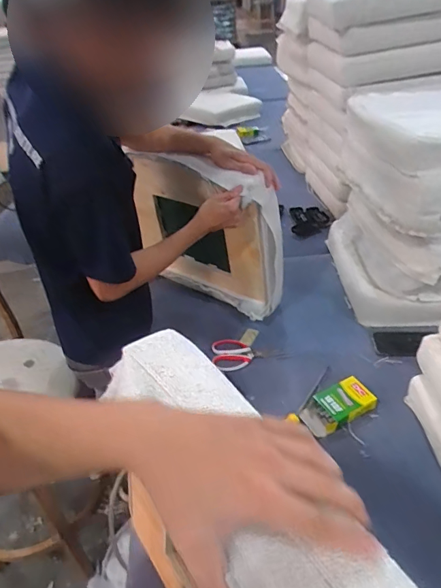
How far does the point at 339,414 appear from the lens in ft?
3.00

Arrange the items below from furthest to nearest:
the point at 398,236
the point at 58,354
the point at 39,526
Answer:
the point at 39,526 → the point at 58,354 → the point at 398,236

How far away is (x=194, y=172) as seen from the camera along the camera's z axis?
41.18 inches

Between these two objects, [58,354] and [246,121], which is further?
[246,121]

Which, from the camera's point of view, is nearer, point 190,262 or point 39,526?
point 190,262

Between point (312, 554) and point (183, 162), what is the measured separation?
2.976 ft

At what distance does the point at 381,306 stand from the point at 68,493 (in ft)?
4.38

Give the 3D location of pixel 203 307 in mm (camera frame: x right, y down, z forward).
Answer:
(-50, 40, 1287)

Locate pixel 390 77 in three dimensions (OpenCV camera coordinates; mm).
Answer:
(544, -690, 1369)

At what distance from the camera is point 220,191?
38.35 inches

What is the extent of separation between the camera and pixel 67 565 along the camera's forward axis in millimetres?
1509

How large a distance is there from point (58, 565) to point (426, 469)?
1.29 metres

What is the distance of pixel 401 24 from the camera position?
4.162 ft

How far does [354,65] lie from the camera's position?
4.396 feet

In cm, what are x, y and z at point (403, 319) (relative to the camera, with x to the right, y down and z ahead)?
(48.4, 6.8, 113.5)

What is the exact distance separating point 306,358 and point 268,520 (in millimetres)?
773

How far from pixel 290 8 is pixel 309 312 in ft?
4.86

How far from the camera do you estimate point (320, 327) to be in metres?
1.15

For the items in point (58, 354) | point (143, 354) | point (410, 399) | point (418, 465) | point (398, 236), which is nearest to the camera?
point (143, 354)

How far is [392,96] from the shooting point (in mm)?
1204

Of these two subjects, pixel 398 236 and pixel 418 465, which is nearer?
pixel 418 465

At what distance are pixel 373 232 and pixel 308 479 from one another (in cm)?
99.6

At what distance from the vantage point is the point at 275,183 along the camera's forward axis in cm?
96.2
